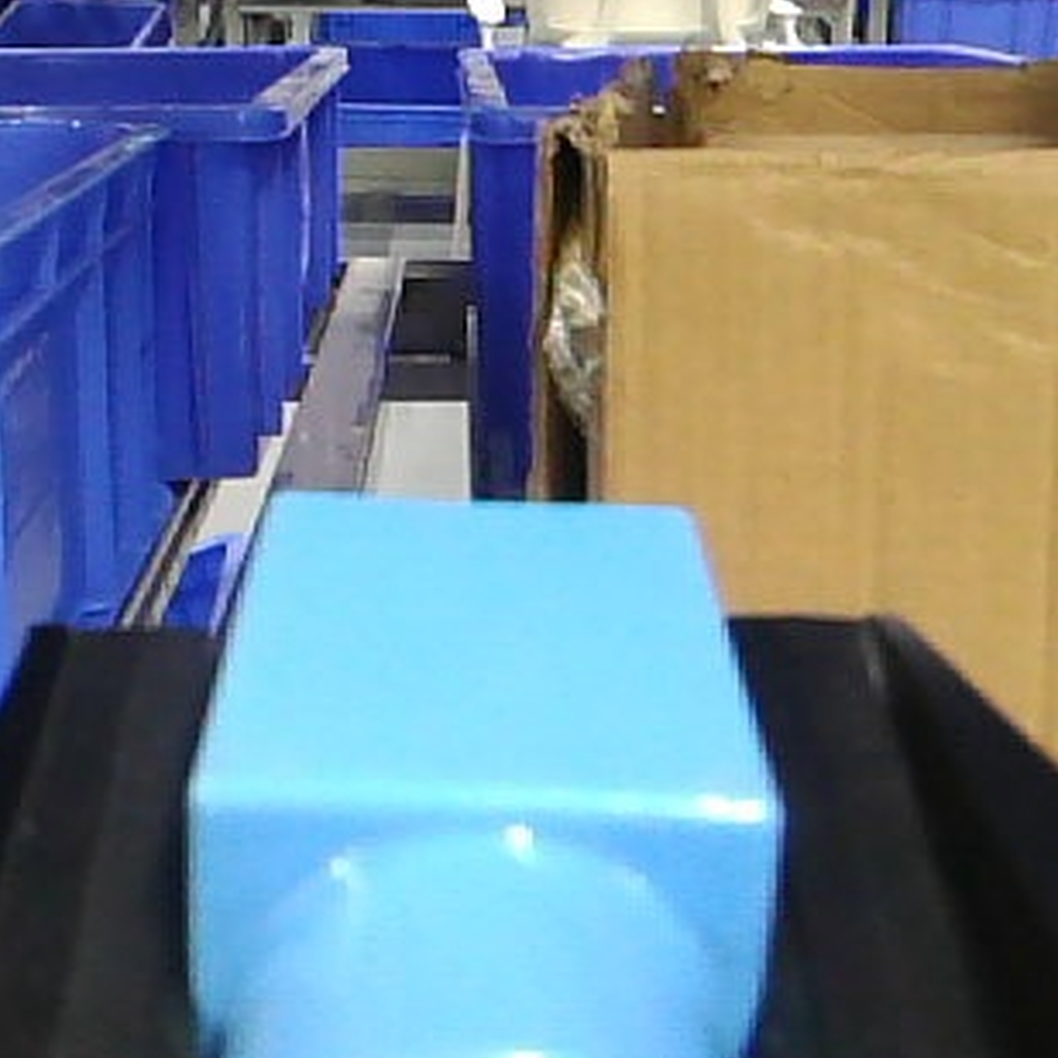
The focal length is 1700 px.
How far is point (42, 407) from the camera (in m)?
0.519
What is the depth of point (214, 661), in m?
0.102
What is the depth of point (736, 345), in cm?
41.1
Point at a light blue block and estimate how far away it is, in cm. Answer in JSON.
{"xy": [486, 846], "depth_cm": 8.4}
